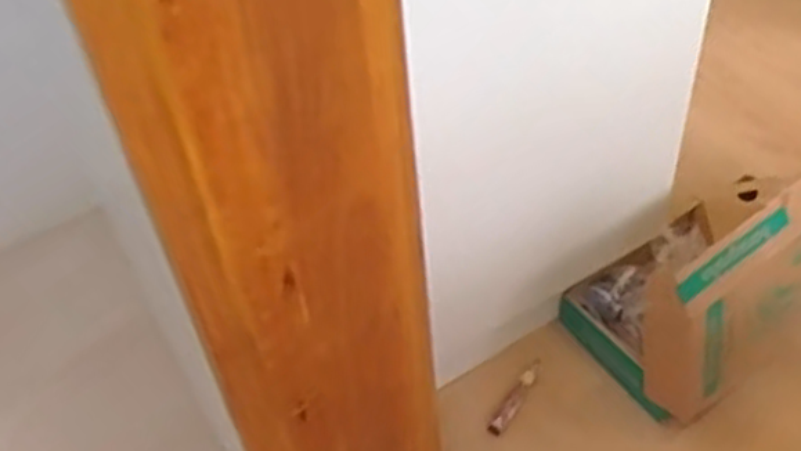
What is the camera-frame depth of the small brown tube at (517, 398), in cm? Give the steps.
Opposite edges: (540, 362), (491, 434)
Physical span across the view: about 14.1 cm
Apparent span = sqrt((540 - 491)^2 + (434 - 362)^2) = 87 px
Focal length: about 920 px
Depth = focal length * physical span / apparent span = 920 * 14.1 / 87 = 149.1 cm
